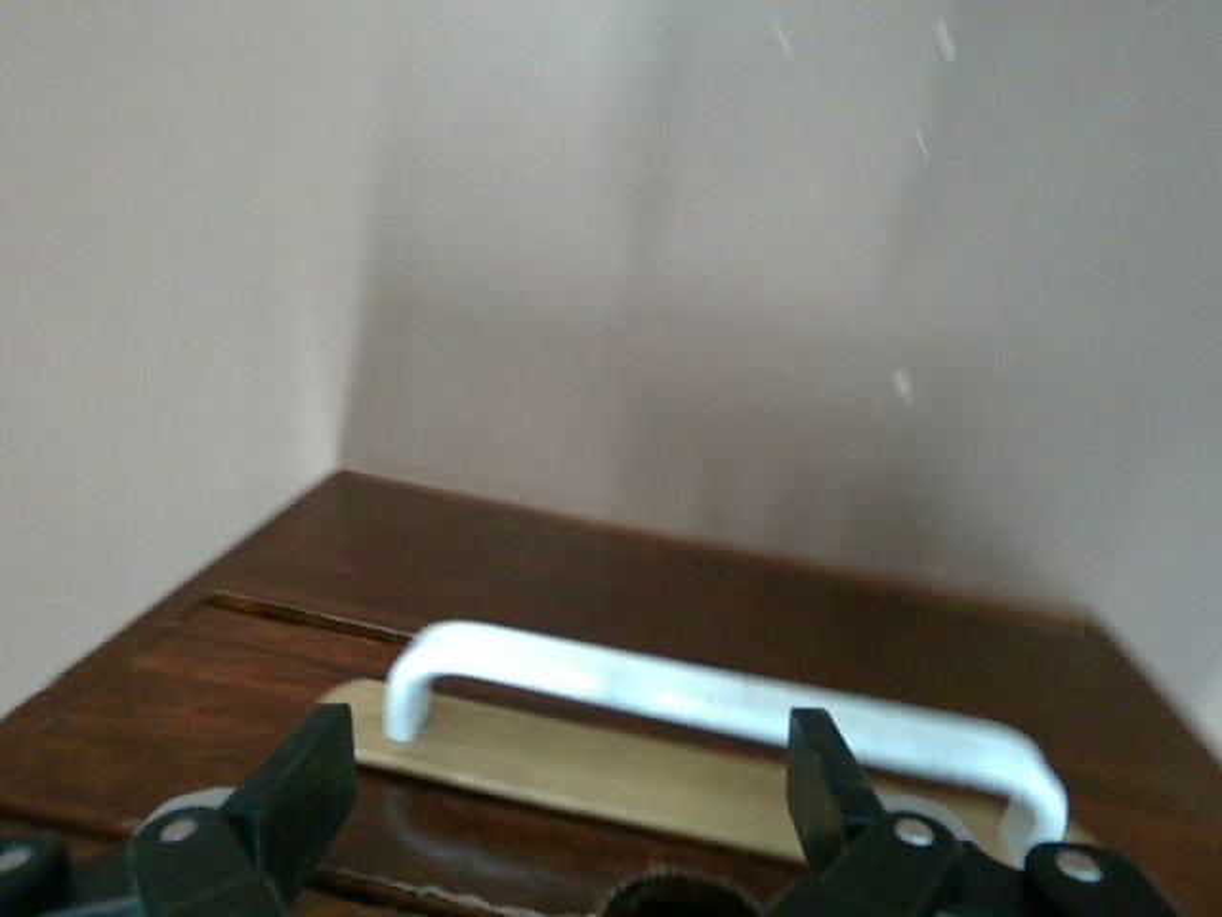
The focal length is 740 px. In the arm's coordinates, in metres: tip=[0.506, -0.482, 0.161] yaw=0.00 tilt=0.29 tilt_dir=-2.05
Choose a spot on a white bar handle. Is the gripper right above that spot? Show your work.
White bar handle: pixel (726, 698)
Where the gripper would land: (587, 687)
Offset right in the image ≈ 0.034 m
Offset up in the image ≈ -0.002 m
Image right, in the arm's axes = (cos(yaw), sin(yaw)) = (cos(0.00), sin(0.00)) = (1.000, 0.000)
Image up, in the arm's axes = (-sin(yaw), cos(yaw)) = (0.000, 1.000)
Move = offset right × image right + offset up × image up = 0.034 × (1.000, 0.000) + (-0.002) × (0.000, 1.000) = (0.034, -0.002) m
Goal = tip + move = (0.506, -0.482) + (0.034, -0.002) = (0.540, -0.484) m
Distance to move = √(0.034² + (-0.002)²) = 0.034 m
Lined up (within 0.02 m)? 0.034 ≥ 0.02, so no
